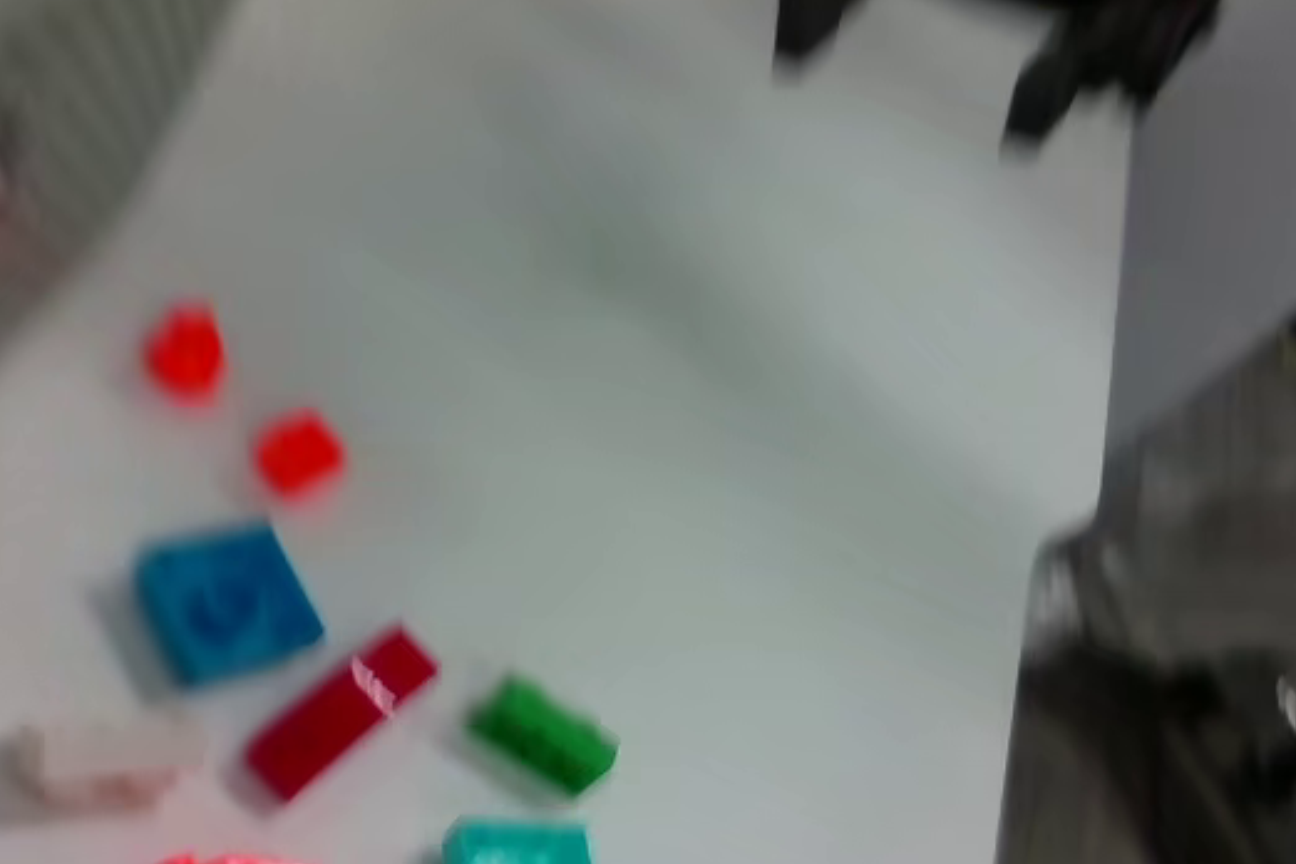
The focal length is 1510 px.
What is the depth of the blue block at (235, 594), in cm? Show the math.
True size ≈ 3.4 cm
Endpoints: (155, 634), (288, 568)
Size in pixels = √((288 - 155)² + (634 - 568)²) = 148 px
Depth = focal length · true size / size in pixels = 1510 · 3.4 / 148 = 34.7 cm
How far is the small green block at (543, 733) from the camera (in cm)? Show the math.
True size ≈ 3.1 cm
Endpoints: (491, 700), (604, 772)
Size in pixels = √((604 - 491)² + (772 - 700)²) = 134 px
Depth = focal length · true size / size in pixels = 1510 · 3.1 / 134 = 34.9 cm
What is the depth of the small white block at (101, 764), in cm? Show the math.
True size ≈ 3.4 cm
Endpoints: (22, 771), (205, 755)
Size in pixels = √((205 - 22)² + (771 - 755)²) = 184 px
Depth = focal length · true size / size in pixels = 1510 · 3.4 / 184 = 27.9 cm
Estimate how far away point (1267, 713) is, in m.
1.652
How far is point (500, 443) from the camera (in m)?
0.410
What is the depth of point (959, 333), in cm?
56.2
